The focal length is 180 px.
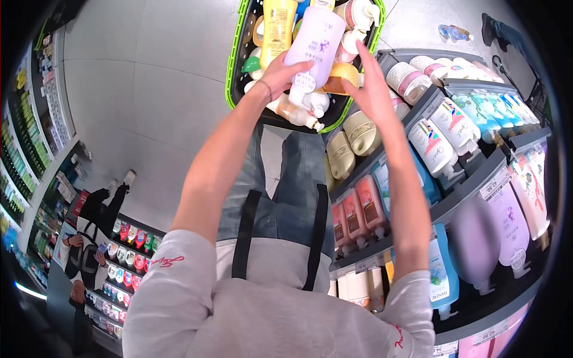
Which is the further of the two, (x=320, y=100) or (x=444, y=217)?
(x=320, y=100)

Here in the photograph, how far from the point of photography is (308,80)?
34.0 cm

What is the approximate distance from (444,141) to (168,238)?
2.187 feet

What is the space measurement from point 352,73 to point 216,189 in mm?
405

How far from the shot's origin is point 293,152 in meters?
0.690

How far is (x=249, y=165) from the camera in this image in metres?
0.503

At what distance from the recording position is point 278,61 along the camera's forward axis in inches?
13.36

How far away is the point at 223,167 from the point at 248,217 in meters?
0.189

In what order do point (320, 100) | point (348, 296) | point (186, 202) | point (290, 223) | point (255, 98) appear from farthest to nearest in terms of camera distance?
1. point (348, 296)
2. point (320, 100)
3. point (290, 223)
4. point (255, 98)
5. point (186, 202)

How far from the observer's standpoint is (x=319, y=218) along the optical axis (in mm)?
461

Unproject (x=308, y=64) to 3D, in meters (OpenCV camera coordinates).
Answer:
(0.062, -0.231, 0.322)

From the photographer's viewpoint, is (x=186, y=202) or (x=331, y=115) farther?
(x=331, y=115)

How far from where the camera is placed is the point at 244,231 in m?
0.405

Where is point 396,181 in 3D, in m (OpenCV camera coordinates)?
(0.201, 0.007, 0.266)

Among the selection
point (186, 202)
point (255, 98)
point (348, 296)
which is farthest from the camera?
point (348, 296)

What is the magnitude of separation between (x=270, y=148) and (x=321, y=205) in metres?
0.838

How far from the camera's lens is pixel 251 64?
1.528 ft

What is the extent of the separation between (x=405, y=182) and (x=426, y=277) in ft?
0.550

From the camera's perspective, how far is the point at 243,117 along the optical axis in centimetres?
29.9

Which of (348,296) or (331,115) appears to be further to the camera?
(348,296)

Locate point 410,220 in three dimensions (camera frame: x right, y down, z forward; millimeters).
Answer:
(221, 71, 244)

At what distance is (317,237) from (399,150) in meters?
0.279

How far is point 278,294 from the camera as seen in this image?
0.212 meters
